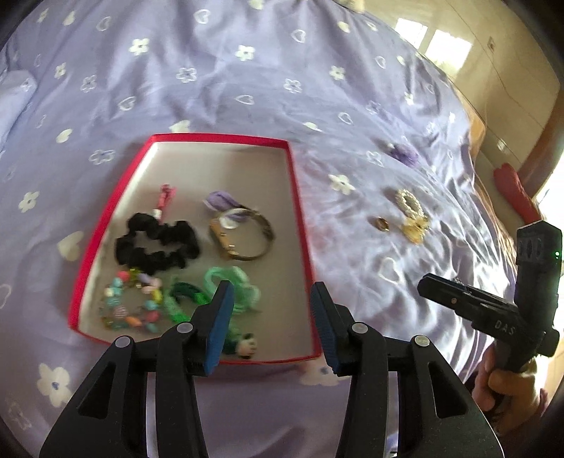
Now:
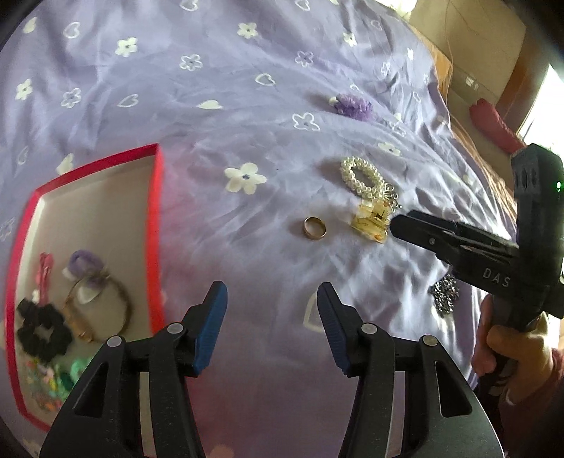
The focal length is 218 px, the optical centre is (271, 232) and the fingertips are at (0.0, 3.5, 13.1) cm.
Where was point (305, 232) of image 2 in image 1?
[377, 225]
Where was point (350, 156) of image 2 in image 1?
[402, 188]
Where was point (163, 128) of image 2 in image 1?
[280, 131]
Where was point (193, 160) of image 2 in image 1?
[306, 162]
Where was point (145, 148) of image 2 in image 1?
[276, 141]
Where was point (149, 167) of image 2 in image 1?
[274, 155]
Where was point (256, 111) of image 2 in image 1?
[344, 141]
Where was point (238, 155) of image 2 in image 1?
[336, 168]
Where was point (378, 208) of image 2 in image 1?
[418, 221]
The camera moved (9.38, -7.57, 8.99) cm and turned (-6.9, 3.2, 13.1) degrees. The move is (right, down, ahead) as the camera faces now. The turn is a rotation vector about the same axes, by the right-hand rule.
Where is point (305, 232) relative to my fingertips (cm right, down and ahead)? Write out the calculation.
In image 1: (377, 225)
Lens distortion: too large to triangulate
Depth by eye: about 19.5 cm
Right of the camera = (x - centre x) * depth / focal length = (305 - 271) * 19.5 / 218 = 3.0 cm
Down from the camera = (y - centre y) * depth / focal length = (232 - 232) * 19.5 / 218 = 0.0 cm
Offset = (right, down, depth) - fingertips = (3.0, 0.0, 19.5) - (0.0, 3.5, 13.1) = (3.0, -3.5, 6.4) cm
Between the fingers? no
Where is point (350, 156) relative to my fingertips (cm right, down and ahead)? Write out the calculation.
In image 1: (402, 188)
Lens distortion: too large to triangulate
Depth by eye: about 25.9 cm
Right of the camera: about 10.2 cm
Down from the camera: about -9.9 cm
Offset = (right, down, depth) - fingertips = (10.2, -9.9, 25.9) - (0.0, 3.5, 13.1) = (10.2, -13.4, 12.8) cm
Between the fingers? no
